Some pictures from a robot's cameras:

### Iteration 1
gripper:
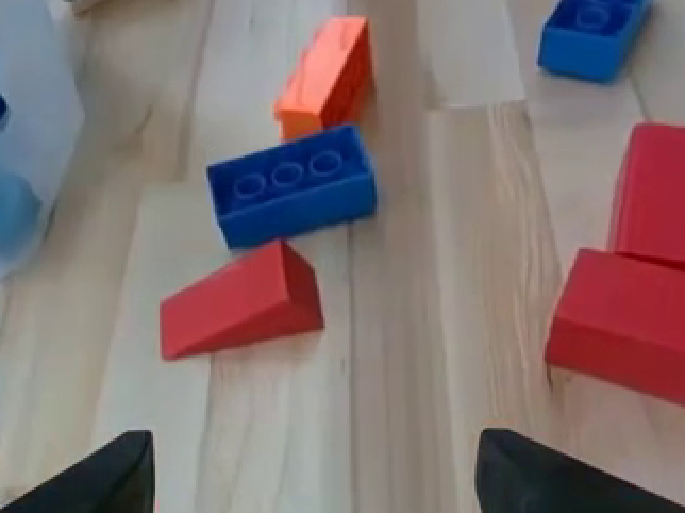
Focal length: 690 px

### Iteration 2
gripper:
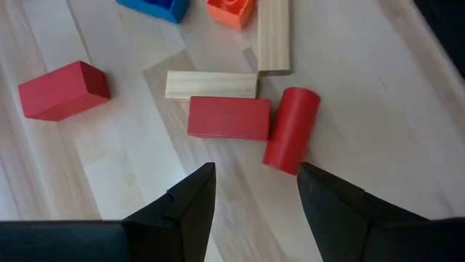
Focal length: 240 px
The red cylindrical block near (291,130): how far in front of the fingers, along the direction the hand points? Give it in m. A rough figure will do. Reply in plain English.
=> Approximately 0.06 m.
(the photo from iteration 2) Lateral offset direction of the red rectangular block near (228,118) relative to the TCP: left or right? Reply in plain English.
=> I'm going with left.
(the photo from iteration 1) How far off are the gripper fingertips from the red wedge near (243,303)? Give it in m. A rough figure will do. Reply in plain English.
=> About 0.15 m from the red wedge near (243,303).
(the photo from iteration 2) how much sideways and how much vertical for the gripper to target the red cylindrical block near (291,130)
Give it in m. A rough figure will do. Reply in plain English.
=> Move the gripper 0.03 m to the right and 0.00 m up.
